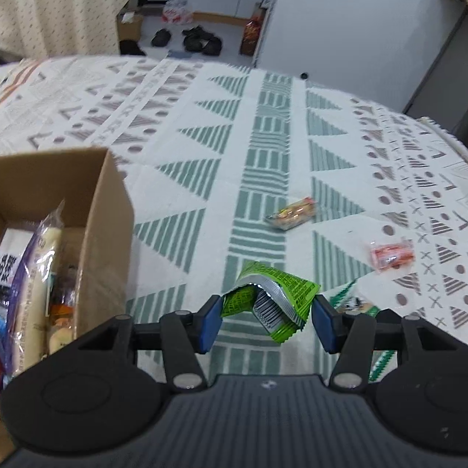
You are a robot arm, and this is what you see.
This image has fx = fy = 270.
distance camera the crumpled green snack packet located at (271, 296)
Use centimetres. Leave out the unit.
13.6
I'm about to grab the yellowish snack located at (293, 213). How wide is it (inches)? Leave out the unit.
0.9
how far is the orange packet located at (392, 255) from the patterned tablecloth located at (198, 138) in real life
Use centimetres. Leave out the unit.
27.3
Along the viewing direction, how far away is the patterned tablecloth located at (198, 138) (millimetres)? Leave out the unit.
322
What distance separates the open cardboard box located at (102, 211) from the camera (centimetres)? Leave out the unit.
13.6
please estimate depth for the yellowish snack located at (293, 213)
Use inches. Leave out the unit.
10.6
